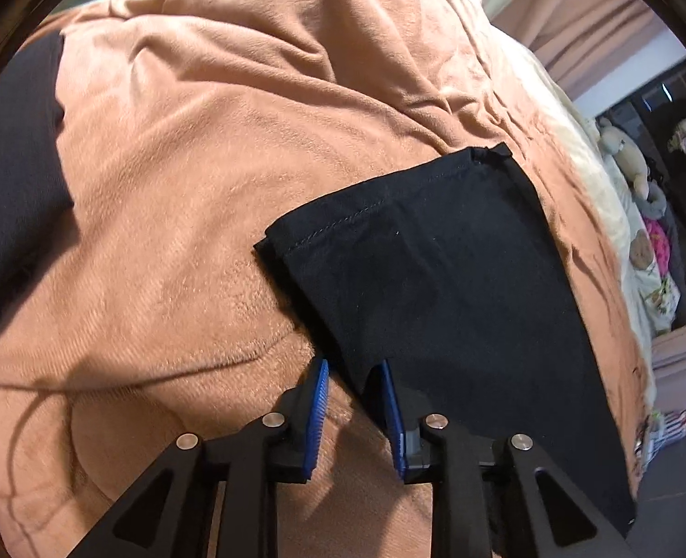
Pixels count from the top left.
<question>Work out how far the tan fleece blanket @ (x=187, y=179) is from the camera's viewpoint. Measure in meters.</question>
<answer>About 0.101m from the camera.</answer>
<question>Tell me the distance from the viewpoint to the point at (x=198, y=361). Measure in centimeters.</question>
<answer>Around 8.1cm.</answer>
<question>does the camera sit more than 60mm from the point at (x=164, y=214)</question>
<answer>yes</answer>
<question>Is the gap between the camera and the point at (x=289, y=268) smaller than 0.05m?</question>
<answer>no</answer>
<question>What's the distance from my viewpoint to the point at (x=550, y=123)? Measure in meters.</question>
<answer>0.407m from the camera.</answer>
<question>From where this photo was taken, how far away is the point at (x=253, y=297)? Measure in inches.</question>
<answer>Depth: 3.9in.</answer>
